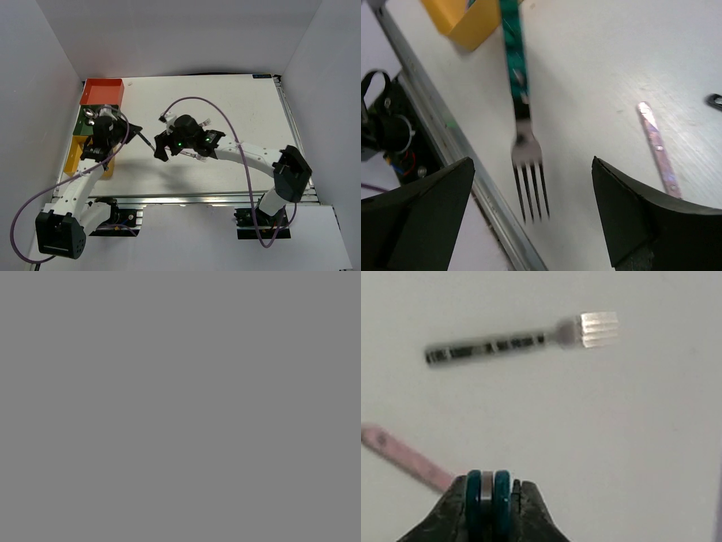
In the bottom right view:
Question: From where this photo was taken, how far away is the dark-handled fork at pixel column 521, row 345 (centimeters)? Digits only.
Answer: 42.2

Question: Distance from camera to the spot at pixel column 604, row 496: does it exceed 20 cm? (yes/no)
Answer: Yes

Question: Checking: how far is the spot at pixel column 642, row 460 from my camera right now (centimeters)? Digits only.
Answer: 60.1

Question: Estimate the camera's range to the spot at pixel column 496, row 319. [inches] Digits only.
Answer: 16.0

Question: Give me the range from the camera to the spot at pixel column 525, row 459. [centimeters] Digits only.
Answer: 44.0

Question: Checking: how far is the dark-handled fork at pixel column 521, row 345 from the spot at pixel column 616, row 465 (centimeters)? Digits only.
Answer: 19.6

